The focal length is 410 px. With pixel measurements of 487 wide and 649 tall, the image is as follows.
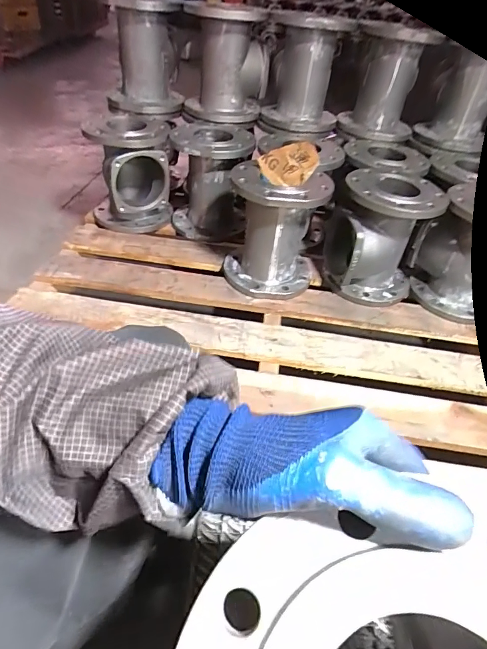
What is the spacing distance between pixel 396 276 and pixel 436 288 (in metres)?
0.09

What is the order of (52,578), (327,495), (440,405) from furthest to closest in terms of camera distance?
(440,405), (52,578), (327,495)

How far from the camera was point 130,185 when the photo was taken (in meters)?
1.15

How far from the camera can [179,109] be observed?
107.0cm

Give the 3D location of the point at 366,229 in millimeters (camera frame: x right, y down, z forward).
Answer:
(252, -196, 831)

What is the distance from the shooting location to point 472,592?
18.0 centimetres

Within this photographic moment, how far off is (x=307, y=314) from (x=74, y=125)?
5.218ft

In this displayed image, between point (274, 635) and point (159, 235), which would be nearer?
point (274, 635)

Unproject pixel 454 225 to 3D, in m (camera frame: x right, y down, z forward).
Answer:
(0.447, -0.210, 0.860)

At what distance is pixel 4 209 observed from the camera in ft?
4.48

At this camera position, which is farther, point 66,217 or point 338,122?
point 66,217

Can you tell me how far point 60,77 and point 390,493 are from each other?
114.19 inches

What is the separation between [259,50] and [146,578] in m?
1.18

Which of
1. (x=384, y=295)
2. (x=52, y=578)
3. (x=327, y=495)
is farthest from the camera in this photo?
(x=384, y=295)

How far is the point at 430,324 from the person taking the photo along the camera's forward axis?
91.2 cm

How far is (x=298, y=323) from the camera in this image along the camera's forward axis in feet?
3.04

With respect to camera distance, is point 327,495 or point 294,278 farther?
point 294,278

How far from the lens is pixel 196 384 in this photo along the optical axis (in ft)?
0.68

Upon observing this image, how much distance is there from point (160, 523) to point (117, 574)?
128mm

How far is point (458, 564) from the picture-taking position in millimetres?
185

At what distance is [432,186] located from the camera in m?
0.88

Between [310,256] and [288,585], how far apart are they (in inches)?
37.22

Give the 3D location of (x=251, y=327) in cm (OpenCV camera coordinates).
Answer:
(1.8, 0.6, 85.3)
